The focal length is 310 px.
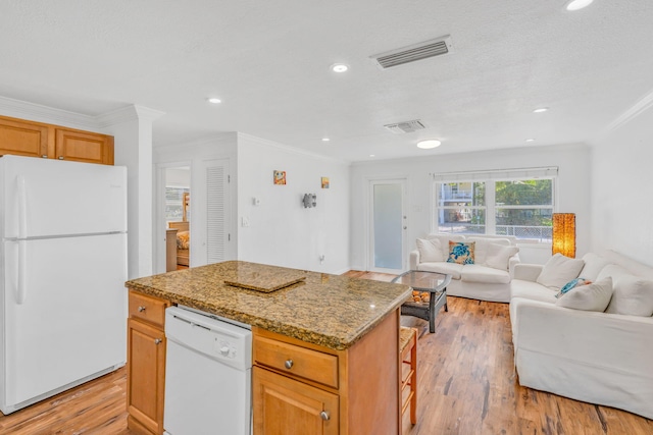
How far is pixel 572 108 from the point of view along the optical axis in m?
2.95

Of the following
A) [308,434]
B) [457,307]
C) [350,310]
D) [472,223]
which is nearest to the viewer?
[308,434]

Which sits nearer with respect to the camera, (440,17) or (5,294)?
(440,17)

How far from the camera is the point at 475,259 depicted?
4961 mm

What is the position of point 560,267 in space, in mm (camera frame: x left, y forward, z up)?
(-2632, 3521, -562)

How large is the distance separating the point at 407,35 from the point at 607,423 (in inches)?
106

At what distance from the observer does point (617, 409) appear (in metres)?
2.14

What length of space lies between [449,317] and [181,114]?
152 inches

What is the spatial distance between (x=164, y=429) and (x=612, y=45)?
3231 mm

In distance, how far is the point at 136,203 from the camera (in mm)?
2926

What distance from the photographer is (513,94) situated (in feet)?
8.36

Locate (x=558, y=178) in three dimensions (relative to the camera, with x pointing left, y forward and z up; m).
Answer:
(-3.57, 4.82, 0.60)

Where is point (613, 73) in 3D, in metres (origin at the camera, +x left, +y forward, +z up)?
(-1.99, 2.17, 1.00)

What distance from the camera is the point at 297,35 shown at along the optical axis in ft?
5.49

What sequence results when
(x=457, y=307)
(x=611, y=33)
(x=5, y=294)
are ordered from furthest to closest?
(x=457, y=307) > (x=5, y=294) > (x=611, y=33)

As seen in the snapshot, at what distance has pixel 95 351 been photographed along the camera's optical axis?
2.53 m

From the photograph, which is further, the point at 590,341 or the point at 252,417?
the point at 590,341

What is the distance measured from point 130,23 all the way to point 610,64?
2.86 meters

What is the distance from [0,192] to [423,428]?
321cm

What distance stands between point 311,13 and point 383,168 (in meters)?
4.90

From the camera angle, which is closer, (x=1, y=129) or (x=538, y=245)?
(x=1, y=129)

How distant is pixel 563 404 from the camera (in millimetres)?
2205

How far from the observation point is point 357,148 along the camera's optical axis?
488 cm
